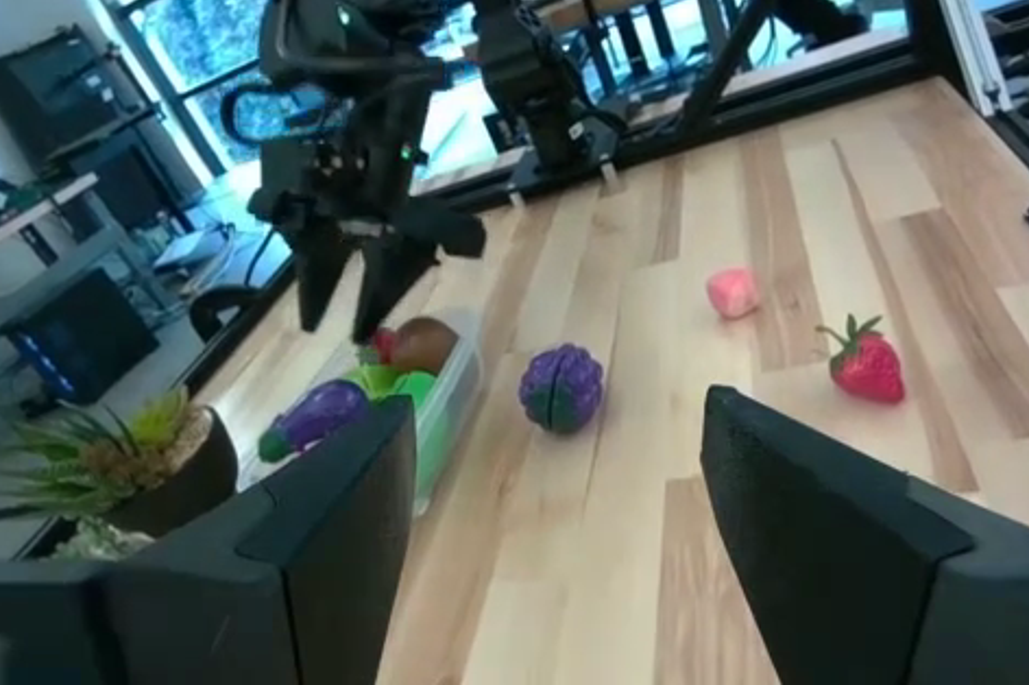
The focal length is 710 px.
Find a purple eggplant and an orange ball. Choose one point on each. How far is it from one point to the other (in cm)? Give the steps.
Purple eggplant: pixel (334, 404), depth ~ 43.7 cm
Orange ball: pixel (426, 339), depth ~ 47.8 cm
Offset in the image plane ~ 6.5 cm
Depth offset = 47.8 - 43.7 = 4.1 cm
Straight-line distance = sqrt(offset in the image plane**2 + depth offset**2) = sqrt(6.5**2 + 4.1**2) = 7.7 cm
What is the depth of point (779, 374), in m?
0.399
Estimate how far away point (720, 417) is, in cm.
9.8
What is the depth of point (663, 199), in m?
0.649
